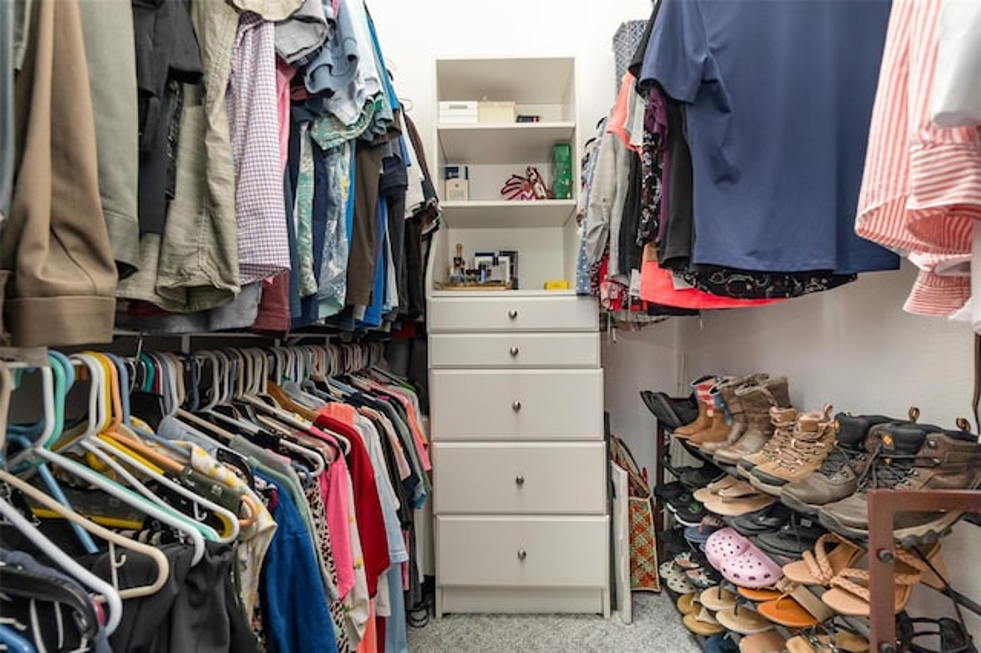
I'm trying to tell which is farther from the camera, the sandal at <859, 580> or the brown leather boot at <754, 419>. the brown leather boot
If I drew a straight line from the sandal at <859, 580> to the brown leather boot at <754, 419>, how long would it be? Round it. 0.5 metres
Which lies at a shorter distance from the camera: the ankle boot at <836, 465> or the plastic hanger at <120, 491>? the plastic hanger
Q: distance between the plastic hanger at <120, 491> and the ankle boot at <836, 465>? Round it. 1.3 metres
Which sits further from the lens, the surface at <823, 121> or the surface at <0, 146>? the surface at <823, 121>
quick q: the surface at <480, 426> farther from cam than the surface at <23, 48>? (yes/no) yes
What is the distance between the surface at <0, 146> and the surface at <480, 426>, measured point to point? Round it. 1.7 metres
